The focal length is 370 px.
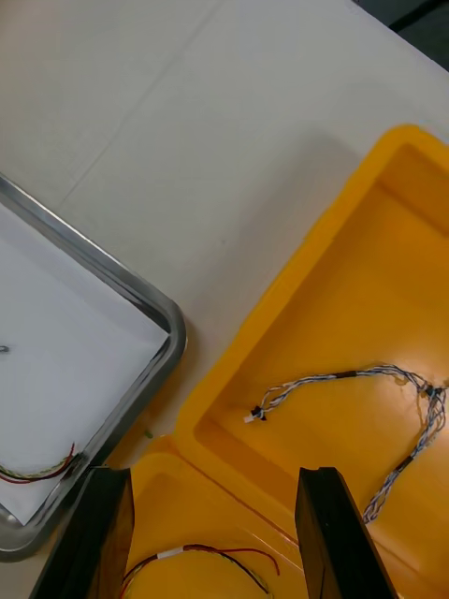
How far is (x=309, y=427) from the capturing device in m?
0.33

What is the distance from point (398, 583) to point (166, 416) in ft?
0.77

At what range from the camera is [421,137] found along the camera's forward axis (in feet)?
0.91

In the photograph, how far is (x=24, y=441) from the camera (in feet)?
1.07

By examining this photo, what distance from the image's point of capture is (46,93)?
1.118 ft

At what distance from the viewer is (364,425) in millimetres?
334

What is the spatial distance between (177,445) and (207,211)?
0.664ft

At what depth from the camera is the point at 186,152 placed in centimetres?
34.1

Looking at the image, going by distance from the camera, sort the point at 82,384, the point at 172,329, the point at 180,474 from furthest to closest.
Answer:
1. the point at 82,384
2. the point at 172,329
3. the point at 180,474

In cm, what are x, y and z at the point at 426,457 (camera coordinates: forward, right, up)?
(33.4, 19.2, -14.4)

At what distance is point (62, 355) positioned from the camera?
1.085ft

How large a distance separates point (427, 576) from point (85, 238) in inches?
16.76

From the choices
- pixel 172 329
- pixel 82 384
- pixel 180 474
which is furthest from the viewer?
pixel 82 384

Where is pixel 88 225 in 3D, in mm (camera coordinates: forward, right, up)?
(337, -117, 68)

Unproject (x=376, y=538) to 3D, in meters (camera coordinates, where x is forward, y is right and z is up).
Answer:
(0.332, 0.146, -0.218)

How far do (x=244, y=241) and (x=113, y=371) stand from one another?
0.17 meters

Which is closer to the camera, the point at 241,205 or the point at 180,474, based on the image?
the point at 180,474

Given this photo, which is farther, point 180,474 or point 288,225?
point 288,225

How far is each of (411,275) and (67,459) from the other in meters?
0.35

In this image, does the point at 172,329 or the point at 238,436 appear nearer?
the point at 172,329

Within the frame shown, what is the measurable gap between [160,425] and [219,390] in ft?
0.31

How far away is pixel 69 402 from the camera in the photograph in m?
0.33

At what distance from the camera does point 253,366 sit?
335mm
